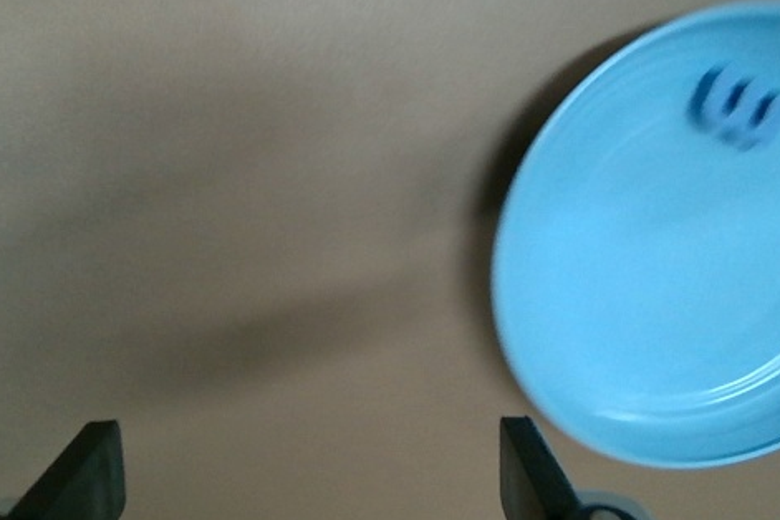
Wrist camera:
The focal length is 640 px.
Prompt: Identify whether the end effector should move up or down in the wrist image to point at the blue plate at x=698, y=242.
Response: Up

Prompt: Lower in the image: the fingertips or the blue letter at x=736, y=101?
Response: The fingertips

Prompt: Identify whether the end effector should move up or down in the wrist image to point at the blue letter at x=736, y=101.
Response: Up

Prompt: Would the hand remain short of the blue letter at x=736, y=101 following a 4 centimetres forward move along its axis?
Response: Yes

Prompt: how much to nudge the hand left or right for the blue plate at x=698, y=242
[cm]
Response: 16.2 centimetres to the right

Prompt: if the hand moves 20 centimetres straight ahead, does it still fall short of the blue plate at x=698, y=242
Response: No

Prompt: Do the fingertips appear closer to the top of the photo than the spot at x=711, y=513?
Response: Yes

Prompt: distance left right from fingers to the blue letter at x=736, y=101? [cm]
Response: 16.8 centimetres to the right

